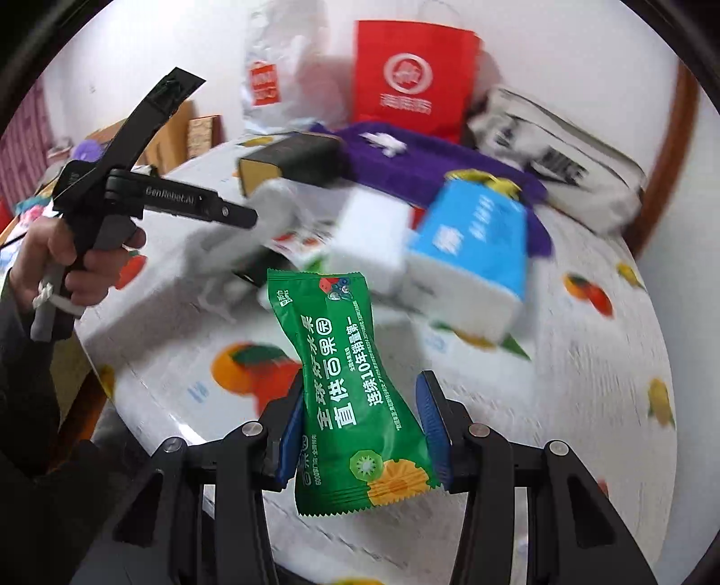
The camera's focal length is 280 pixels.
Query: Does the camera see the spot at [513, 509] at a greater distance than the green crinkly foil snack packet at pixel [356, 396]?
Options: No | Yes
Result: No
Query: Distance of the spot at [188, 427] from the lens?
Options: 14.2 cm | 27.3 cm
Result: 14.2 cm
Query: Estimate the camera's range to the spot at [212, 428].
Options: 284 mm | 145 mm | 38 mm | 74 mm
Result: 145 mm
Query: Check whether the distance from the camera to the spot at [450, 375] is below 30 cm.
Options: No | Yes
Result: Yes
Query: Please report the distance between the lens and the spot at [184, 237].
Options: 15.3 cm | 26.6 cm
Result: 26.6 cm
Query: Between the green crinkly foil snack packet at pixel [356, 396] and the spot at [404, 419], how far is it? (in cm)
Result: 2.0 cm
